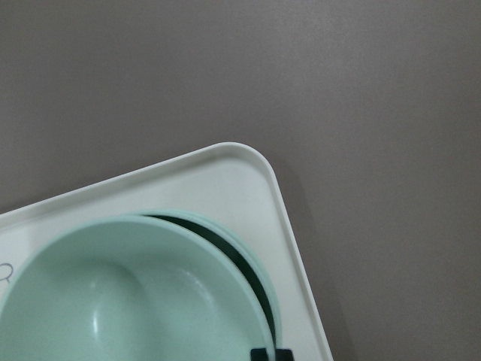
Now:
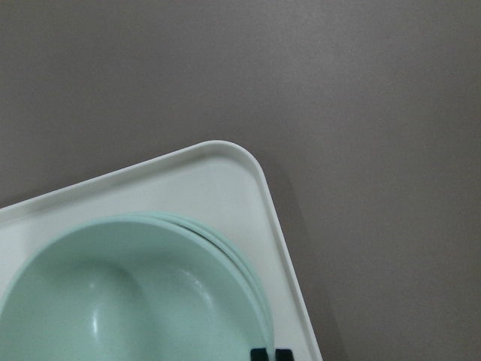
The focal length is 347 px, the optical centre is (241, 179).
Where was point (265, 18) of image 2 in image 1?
[276, 23]
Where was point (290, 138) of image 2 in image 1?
[300, 139]
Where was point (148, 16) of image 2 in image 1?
[162, 22]
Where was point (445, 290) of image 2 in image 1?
[452, 289]
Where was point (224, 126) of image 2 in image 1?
[236, 128]
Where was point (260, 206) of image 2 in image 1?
[271, 206]
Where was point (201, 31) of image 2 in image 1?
[214, 37]
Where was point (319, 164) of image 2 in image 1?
[329, 165]
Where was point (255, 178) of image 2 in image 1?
[266, 179]
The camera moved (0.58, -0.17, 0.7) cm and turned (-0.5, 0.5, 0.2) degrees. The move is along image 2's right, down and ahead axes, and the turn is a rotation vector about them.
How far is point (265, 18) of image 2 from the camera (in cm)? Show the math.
Match in image 1: (276, 23)
Lens distortion: small
Without the rotation = (276, 23) rotated by (0.5, -0.5, -0.2) degrees = (273, 19)
Shift in x = 273 - 265 = 8 px, too small to triangulate
Estimated depth: about 25.0 cm
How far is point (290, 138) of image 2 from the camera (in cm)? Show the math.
Match in image 1: (300, 139)
Lens distortion: small
Without the rotation = (300, 139) rotated by (0.5, -0.5, -0.2) degrees = (297, 136)
Shift in x = 297 - 290 = 7 px, too small to triangulate
Estimated depth: about 24.4 cm
